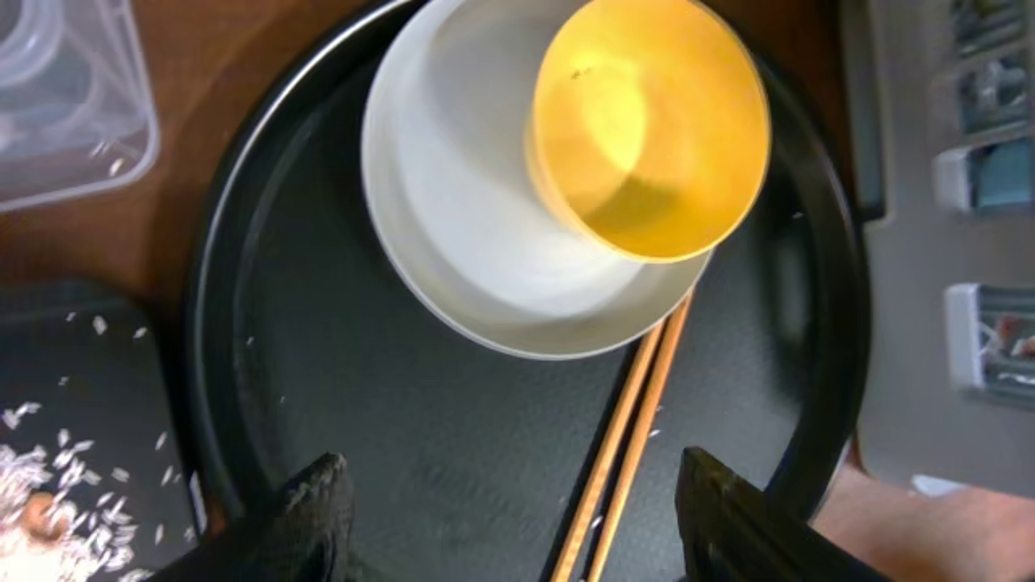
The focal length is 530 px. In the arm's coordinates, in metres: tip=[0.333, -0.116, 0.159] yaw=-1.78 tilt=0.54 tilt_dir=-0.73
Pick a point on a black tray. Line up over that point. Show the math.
Black tray: at (332, 371)
Going straight down, the gripper lands at: (417, 364)
Gap right in the picture ≈ -0.038 m
Gap up in the picture ≈ -0.002 m
Picture right, in the arm's axes = (cos(yaw), sin(yaw)) = (cos(-1.78), sin(-1.78)) = (-0.208, -0.978)
Picture up, in the arm's axes = (-sin(yaw), cos(yaw)) = (0.978, -0.208)
Move = gap right · picture right + gap up · picture up = -0.038 · (-0.208, -0.978) + (-0.002) · (0.978, -0.208) = (0.006, 0.038) m
Target = tip + move = (0.333, -0.116) + (0.006, 0.038) = (0.339, -0.078) m
Distance to move = √(0.006² + 0.038²) = 0.038 m
Lined up already (within 0.02 m)? 0.038 ≥ 0.02, so no
